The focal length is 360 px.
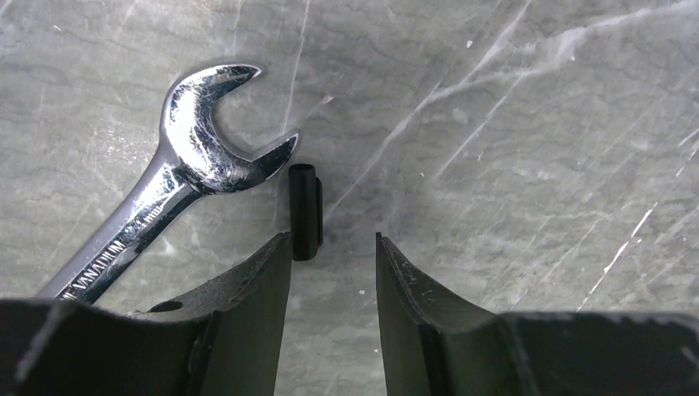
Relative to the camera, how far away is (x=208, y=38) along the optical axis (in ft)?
0.409

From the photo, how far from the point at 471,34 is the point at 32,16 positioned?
0.153m

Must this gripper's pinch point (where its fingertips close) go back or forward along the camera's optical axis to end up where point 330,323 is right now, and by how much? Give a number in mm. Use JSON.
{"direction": "forward", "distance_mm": 39}

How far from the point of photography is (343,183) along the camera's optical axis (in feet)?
0.518

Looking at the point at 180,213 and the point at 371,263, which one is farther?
the point at 371,263

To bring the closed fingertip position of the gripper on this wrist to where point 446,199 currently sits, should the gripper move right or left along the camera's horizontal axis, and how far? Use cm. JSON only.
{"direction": "right", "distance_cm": 5.4}

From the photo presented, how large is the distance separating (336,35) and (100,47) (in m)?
0.081

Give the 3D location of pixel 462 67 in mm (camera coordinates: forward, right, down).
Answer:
(148, 48, -56)

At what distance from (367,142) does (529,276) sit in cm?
13.2

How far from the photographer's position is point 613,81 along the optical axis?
6.57 inches

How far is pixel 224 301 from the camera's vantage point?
0.079 meters

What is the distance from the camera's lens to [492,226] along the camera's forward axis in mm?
186

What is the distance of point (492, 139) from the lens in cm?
16.5

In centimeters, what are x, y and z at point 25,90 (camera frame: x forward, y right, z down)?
(11.9, -10.9, -3.7)

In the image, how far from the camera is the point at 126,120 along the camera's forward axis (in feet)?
0.424

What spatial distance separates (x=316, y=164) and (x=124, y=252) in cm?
8.7

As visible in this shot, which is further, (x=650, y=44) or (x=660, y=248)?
(x=660, y=248)

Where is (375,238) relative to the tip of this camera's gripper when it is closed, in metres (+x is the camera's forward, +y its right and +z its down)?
(0.024, 0.019, 0.001)

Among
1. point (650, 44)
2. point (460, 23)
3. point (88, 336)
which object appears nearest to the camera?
point (88, 336)

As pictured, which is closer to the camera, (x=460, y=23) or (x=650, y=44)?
(x=460, y=23)

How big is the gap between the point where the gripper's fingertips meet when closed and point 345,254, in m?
0.026

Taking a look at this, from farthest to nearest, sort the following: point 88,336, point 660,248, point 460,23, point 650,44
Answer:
1. point 660,248
2. point 650,44
3. point 460,23
4. point 88,336

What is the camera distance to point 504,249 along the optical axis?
0.638 ft

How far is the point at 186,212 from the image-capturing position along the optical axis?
14.8 centimetres

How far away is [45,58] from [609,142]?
24.4 cm

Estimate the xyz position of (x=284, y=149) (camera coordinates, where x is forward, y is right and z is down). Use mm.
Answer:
(140, -25, -20)

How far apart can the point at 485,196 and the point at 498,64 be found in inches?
2.44
